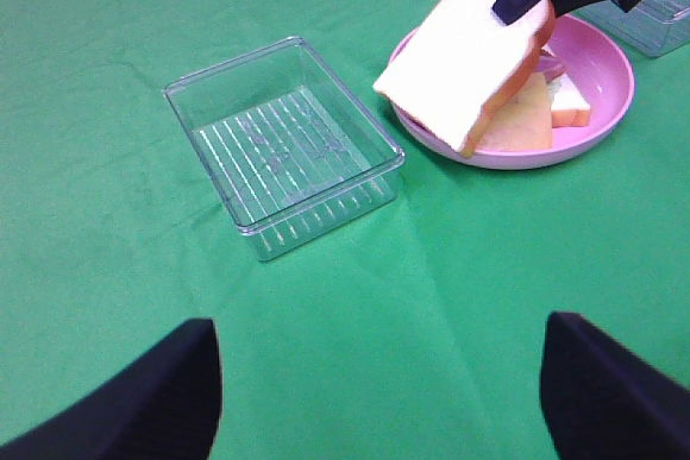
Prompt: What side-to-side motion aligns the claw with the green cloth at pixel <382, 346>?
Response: 0.006 m right

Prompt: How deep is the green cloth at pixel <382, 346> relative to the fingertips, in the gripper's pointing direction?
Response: 0.227 m

